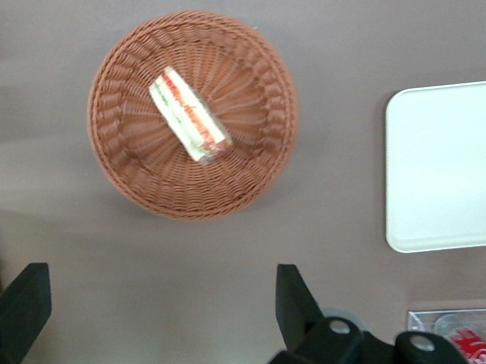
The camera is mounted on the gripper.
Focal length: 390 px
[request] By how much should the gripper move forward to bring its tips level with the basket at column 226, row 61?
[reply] 418 mm
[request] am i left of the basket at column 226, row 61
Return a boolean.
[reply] true
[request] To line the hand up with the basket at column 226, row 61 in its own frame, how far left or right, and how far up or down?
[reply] right 60 mm and up 108 mm
